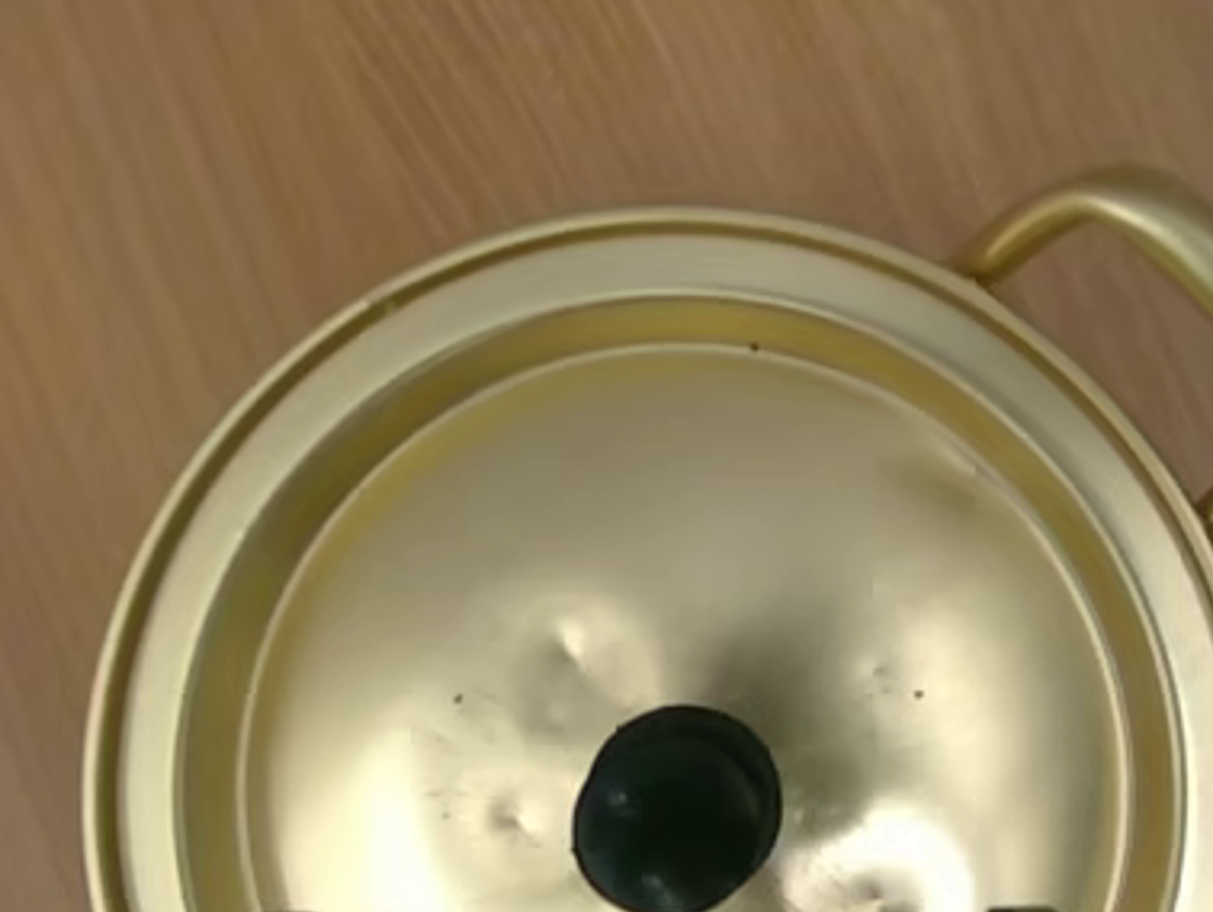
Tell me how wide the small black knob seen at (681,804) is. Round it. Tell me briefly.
Maybe 0.03 m.

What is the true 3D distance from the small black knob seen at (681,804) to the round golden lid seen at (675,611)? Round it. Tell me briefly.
Roughly 0.04 m in a straight line.

